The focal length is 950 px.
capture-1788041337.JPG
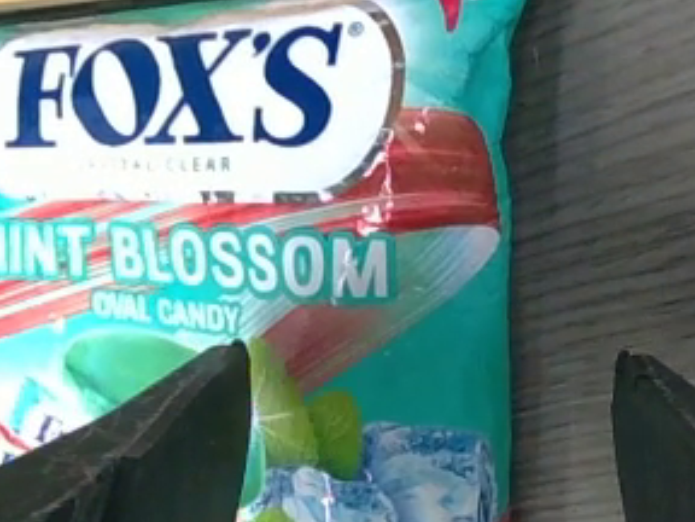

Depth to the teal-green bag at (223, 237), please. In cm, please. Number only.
16.1
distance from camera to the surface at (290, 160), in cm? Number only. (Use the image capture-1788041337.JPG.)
15.3
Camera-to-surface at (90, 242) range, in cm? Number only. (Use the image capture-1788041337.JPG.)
17.9
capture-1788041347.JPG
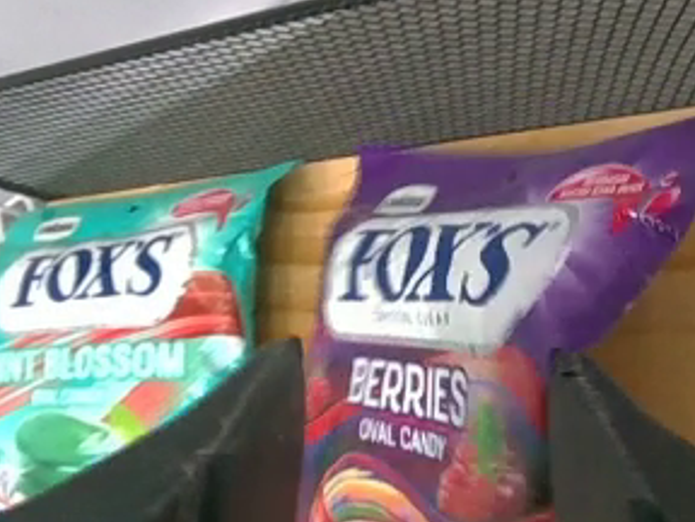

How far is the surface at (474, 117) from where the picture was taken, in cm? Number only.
24.4
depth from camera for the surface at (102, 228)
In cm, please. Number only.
32.2
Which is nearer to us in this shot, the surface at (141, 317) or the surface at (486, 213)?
surface at (486, 213)
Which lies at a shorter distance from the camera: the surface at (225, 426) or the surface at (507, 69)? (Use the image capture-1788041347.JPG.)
surface at (225, 426)
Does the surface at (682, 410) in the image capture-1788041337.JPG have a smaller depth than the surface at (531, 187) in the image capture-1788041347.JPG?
yes
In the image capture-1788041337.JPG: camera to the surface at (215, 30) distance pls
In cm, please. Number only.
16.4
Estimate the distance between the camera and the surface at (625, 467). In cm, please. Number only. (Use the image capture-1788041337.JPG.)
13.3
